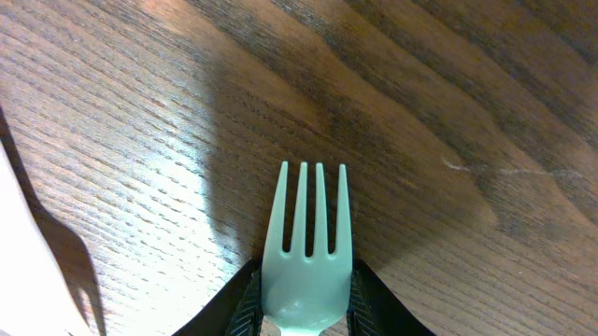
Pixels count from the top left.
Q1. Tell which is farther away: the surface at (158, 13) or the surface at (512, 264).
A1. The surface at (512, 264)

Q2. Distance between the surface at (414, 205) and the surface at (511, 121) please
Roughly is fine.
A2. 3 centimeters

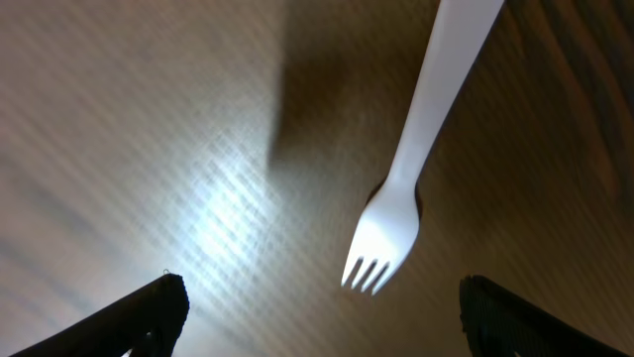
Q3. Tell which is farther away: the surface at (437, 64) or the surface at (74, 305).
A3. The surface at (74, 305)

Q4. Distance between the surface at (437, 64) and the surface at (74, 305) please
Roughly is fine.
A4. 21 centimeters

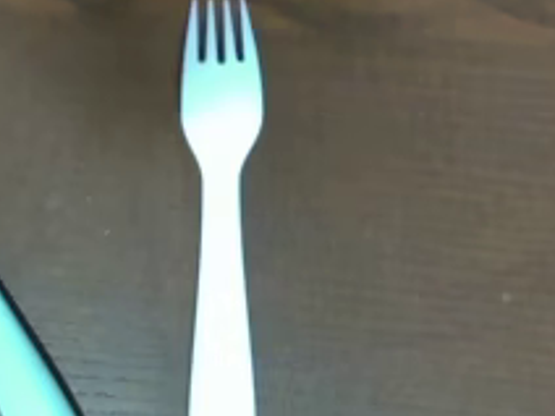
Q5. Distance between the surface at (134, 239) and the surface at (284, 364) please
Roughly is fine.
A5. 6 centimeters

